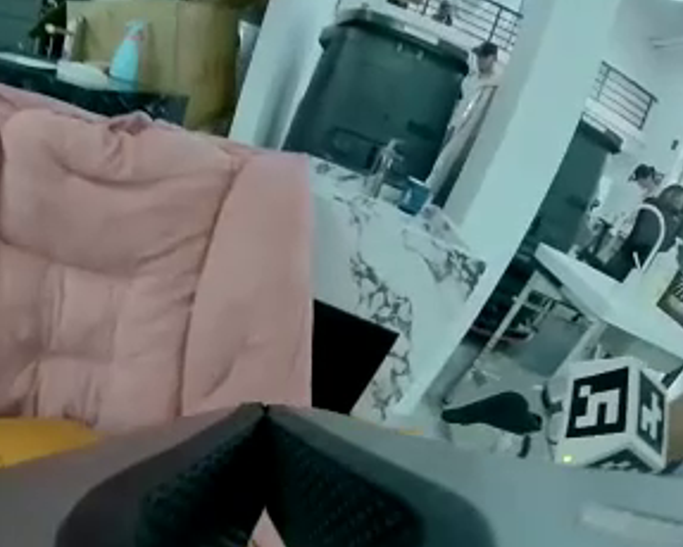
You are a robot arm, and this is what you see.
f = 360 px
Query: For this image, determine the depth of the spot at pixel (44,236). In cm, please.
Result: 40.4
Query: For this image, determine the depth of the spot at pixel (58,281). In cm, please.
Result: 43.2
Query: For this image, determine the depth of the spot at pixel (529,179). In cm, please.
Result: 105.8
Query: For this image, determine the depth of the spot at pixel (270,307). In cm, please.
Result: 46.9
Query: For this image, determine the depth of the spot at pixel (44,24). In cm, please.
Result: 83.7
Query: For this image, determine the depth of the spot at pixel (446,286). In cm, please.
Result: 72.6
